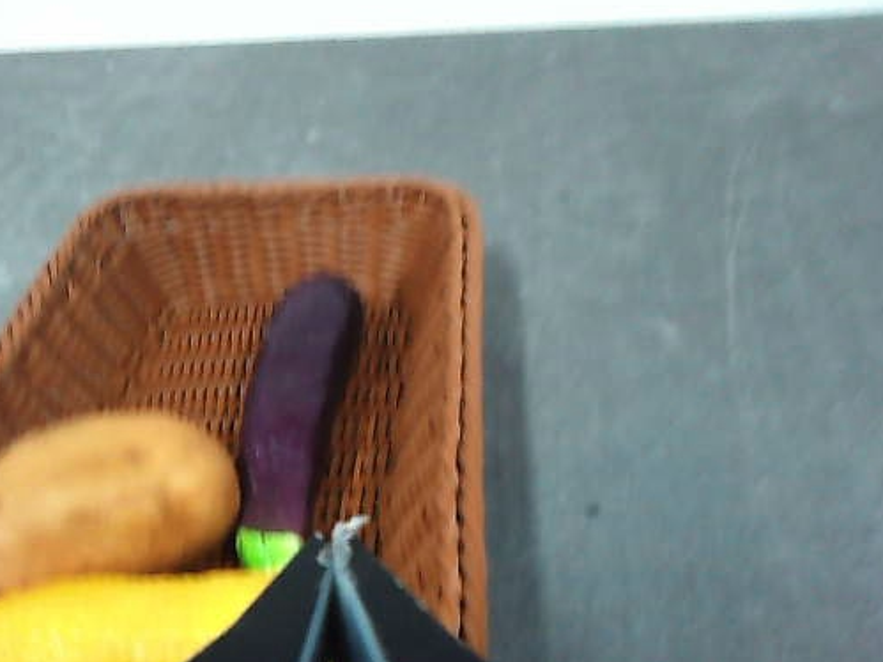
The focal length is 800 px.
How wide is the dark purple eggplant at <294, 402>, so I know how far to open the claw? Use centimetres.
3.7
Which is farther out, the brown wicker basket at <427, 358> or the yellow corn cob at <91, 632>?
brown wicker basket
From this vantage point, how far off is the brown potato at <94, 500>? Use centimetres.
25.4
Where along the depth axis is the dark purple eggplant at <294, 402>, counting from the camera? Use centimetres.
31.2
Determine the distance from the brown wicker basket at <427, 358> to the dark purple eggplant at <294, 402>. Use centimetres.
5.9
